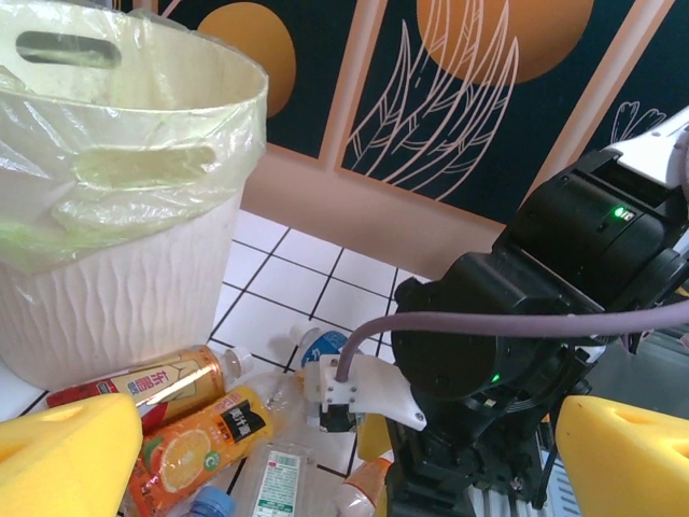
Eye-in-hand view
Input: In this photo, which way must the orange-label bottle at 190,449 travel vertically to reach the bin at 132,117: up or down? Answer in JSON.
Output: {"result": "up"}
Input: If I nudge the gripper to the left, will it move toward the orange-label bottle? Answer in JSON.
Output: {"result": true}
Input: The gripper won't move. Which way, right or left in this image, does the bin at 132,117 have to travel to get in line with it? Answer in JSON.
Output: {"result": "right"}
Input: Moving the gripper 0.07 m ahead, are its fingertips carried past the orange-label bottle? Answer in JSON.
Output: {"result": false}
